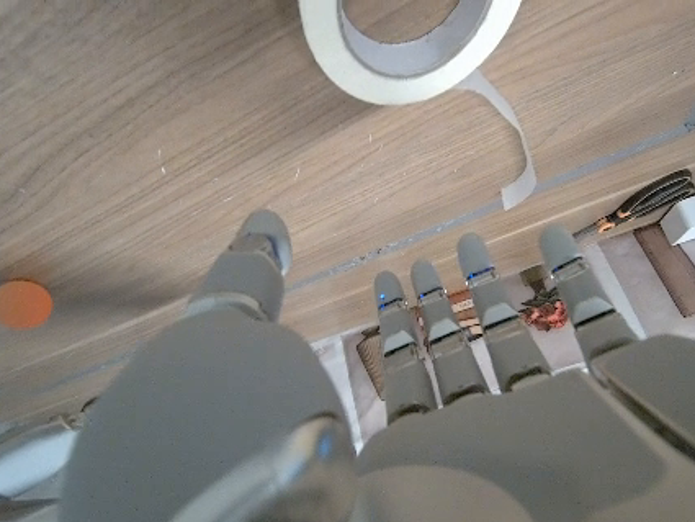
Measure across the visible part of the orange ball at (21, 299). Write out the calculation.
Actual size ≈ 4.5 cm
Edge pixels: (21, 279), (21, 329)
Size in pixels = 329 - 279 = 50 px
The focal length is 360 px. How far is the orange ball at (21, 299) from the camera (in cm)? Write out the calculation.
Depth = focal length × actual size / size in pixels = 360 × 4.5 / 50 = 32.4 cm
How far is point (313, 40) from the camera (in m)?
0.187
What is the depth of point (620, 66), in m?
0.284
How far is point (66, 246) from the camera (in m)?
0.319
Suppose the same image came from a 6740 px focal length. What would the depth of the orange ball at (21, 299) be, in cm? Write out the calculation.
Depth = focal length × actual size / size in pixels = 6740 × 4.5 / 50 = 606.6 cm
